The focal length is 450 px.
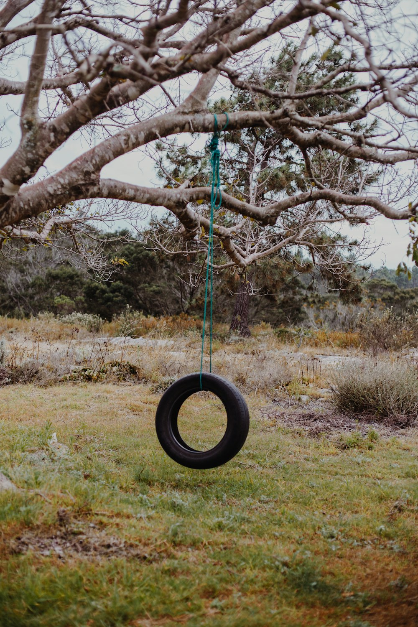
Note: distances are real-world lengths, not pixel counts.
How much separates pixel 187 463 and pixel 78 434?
226 cm

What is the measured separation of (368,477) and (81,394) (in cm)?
500

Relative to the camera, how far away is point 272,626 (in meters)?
2.16

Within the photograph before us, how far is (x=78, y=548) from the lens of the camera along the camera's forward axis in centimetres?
270

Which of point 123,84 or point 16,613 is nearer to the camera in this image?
point 16,613

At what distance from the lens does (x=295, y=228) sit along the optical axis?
5.58 m

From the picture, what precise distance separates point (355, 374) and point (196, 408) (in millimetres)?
2813

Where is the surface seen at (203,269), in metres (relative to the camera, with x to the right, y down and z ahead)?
(-0.07, -0.61, 6.20)

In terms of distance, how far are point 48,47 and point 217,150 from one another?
159 centimetres

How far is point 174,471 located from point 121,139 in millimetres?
3259

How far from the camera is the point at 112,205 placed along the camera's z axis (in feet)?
20.3

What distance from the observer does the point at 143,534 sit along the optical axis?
116 inches

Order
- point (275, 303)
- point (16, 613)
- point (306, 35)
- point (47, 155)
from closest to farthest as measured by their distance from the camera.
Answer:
point (16, 613)
point (47, 155)
point (306, 35)
point (275, 303)

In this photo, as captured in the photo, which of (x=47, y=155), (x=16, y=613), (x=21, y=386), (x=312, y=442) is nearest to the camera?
(x=16, y=613)

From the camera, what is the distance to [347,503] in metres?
4.04

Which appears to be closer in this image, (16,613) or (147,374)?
(16,613)

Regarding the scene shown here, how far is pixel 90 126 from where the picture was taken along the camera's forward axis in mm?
5418

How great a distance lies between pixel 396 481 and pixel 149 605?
3.28 m

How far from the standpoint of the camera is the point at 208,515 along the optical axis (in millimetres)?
3551

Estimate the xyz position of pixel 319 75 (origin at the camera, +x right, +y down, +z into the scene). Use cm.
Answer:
(198, -426, 800)

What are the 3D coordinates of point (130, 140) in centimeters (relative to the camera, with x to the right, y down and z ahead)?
(-56, -124, 320)

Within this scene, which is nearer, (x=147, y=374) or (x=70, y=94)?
(x=70, y=94)

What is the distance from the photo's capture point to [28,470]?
3.58 meters
